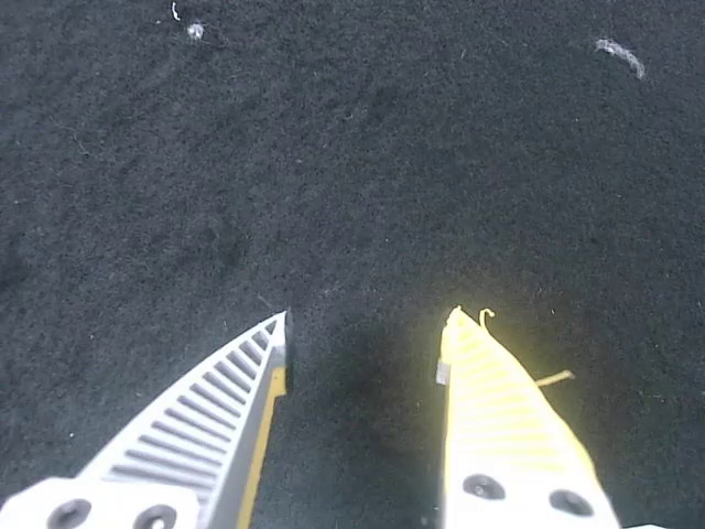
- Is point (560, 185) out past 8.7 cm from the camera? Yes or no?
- Yes.
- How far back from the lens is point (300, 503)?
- 16.1 cm.
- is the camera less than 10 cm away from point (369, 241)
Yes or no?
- No.
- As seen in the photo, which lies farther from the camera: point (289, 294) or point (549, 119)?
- Point (549, 119).
